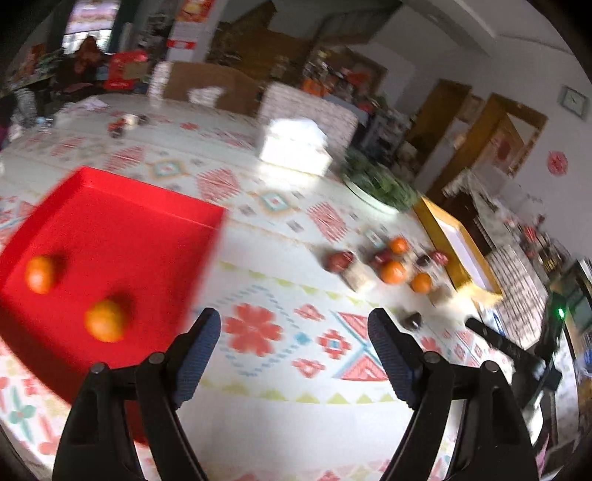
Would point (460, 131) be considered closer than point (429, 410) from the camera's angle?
No

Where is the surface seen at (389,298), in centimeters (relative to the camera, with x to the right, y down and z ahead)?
(13.0, 6.7, 28.8)

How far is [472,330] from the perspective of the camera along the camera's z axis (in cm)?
20.2

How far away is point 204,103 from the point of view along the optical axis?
70.7cm

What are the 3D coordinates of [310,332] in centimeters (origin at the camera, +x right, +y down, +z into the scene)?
(1.6, 8.0, 21.1)

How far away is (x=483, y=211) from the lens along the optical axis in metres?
1.206

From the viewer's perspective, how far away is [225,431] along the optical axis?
12.2cm

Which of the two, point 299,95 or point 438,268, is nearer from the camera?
point 438,268

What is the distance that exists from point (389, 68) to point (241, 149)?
15.274 feet

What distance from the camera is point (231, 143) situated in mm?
429

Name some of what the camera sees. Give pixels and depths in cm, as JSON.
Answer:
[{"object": "red tray", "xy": [111, 237], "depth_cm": 18.2}, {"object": "yellow tray", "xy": [455, 241], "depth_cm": 57.5}, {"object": "patterned worktop", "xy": [281, 370], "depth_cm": 17.4}, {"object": "loose fruit", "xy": [392, 272], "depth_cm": 28.8}]

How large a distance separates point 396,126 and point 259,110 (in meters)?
3.383

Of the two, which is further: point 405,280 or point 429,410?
point 405,280

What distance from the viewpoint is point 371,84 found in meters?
3.378

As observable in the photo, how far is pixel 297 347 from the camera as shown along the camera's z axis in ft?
0.641

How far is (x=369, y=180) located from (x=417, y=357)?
44.3 centimetres

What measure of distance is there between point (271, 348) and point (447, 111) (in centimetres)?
368.4

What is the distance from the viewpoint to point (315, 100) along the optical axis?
0.775 m
